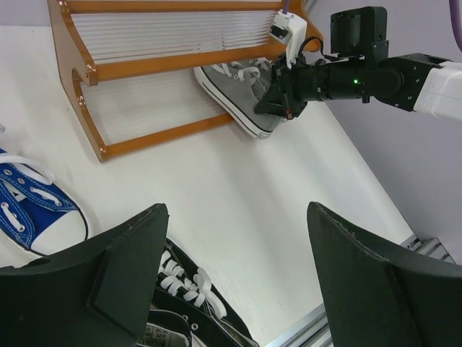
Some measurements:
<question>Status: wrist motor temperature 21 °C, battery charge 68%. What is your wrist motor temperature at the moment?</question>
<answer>It is 21 °C.</answer>
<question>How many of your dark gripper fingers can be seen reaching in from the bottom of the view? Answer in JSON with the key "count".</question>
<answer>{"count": 2}</answer>
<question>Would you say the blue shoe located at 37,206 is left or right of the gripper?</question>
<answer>left</answer>
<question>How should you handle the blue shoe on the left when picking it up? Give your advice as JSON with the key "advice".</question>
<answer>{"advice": "Grip the shoe firmly but gently by its side or heel, keep the laces clear of your fingers, and lift it slowly."}</answer>
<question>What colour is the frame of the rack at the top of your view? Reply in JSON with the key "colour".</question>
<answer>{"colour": "brown"}</answer>
